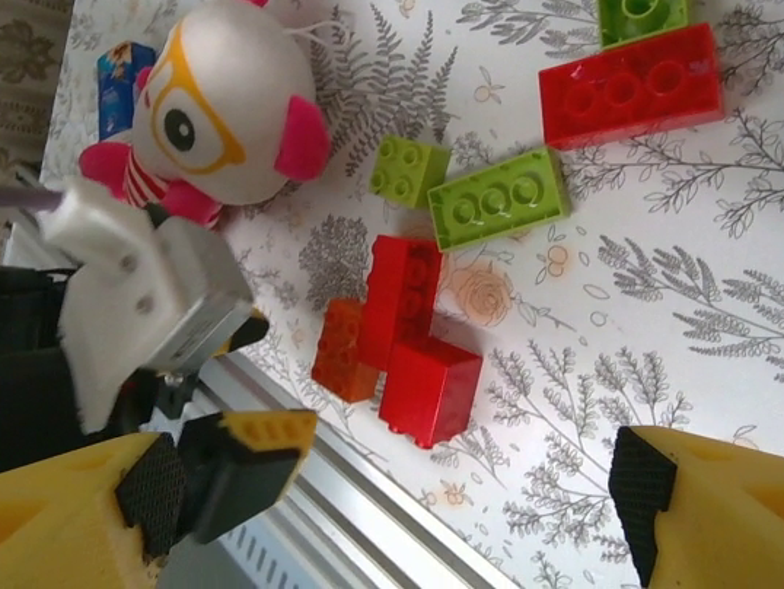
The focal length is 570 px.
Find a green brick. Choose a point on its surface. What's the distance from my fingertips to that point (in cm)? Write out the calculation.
Where the fingertips would meet: at (397, 455), depth ≈ 9.3 cm
Green brick: at (496, 199), depth ≈ 26.3 cm
Ahead = object depth - fingertip depth = 26.3 - 9.3 = 17.0 cm
Right of the fingertips ≈ 4.8 cm
Down from the fingertips ≈ -5.4 cm
Total distance = √(ahead² + right² + down²) = √(17.0² + 4.8² + (-5.4)²) = 18.5 cm
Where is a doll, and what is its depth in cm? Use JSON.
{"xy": [219, 108], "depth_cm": 28.8}
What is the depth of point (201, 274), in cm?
18.4
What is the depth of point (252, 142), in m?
0.295
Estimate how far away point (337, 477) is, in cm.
32.8
